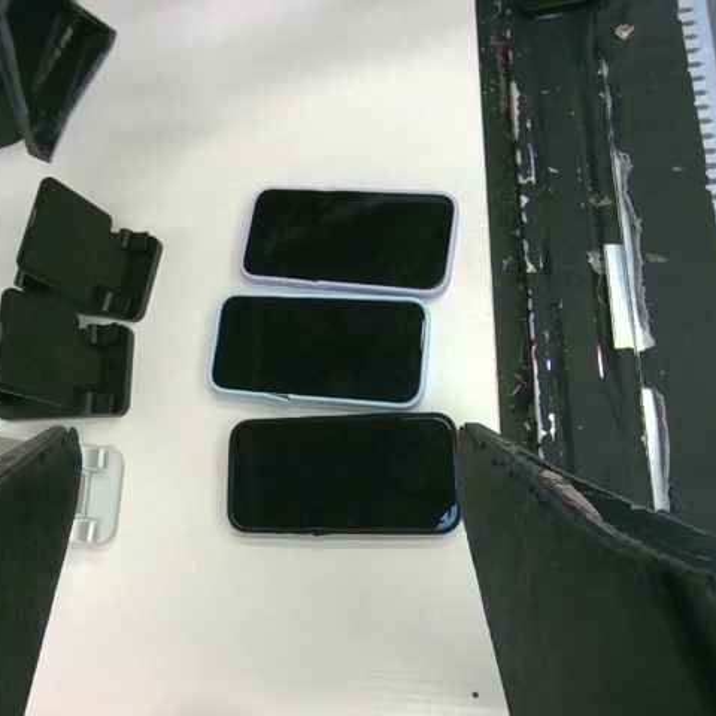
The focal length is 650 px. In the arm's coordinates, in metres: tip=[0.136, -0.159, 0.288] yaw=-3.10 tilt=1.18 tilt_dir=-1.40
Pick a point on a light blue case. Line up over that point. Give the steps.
Light blue case: pixel (248, 294)
Spot straight below the gripper: (406, 505)
Gap right in the picture: about -0.106 m
Gap up in the picture: about 0.156 m
Picture right, in the arm's axes = (cos(yaw), sin(yaw)) = (cos(-3.10), sin(-3.10)) = (-0.999, -0.042)
Picture up, in the arm's axes = (-sin(yaw), cos(yaw)) = (0.042, -0.999)
Move = gap right * picture right + gap up * picture up = -0.106 * (-0.999, -0.042) + 0.156 * (0.042, -0.999) = (0.112, -0.151) m
Target = tip + move = (0.136, -0.159) + (0.112, -0.151) = (0.248, -0.310) m
Distance to move = sqrt(0.112^2 + (-0.151)^2) = 0.188 m
Lined up before moving (within 0.02 m)? 0.188 >= 0.02, so no
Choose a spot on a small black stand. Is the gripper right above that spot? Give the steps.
Small black stand: pixel (85, 264)
Spot straight below the gripper: (406, 505)
Gap right in the picture: about -0.212 m
Gap up in the picture: about 0.173 m
Picture right, in the arm's axes = (cos(yaw), sin(yaw)) = (cos(-3.10), sin(-3.10)) = (-0.999, -0.042)
Picture up, in the arm's axes = (-sin(yaw), cos(yaw)) = (0.042, -0.999)
Move = gap right * picture right + gap up * picture up = -0.212 * (-0.999, -0.042) + 0.173 * (0.042, -0.999) = (0.219, -0.164) m
Target = tip + move = (0.136, -0.159) + (0.219, -0.164) = (0.355, -0.323) m
Distance to move = sqrt(0.219^2 + (-0.164)^2) = 0.274 m
Lined up (within 0.02 m)? 0.274 >= 0.02, so no
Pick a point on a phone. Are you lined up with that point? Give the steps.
Phone: pixel (331, 476)
Spot straight below the gripper: (406, 505)
Gap right in the picture: about -0.046 m
Gap up in the picture: about 0.020 m
Picture right, in the arm's axes = (cos(yaw), sin(yaw)) = (cos(-3.10), sin(-3.10)) = (-0.999, -0.042)
Picture up, in the arm's axes = (-sin(yaw), cos(yaw)) = (0.042, -0.999)
Move = gap right * picture right + gap up * picture up = -0.046 * (-0.999, -0.042) + 0.020 * (0.042, -0.999) = (0.047, -0.018) m
Target = tip + move = (0.136, -0.159) + (0.047, -0.018) = (0.183, -0.177) m
Distance to move = sqrt(0.047^2 + (-0.018)^2) = 0.050 m
Lined up (within 0.02 m)? 0.050 >= 0.02, so no
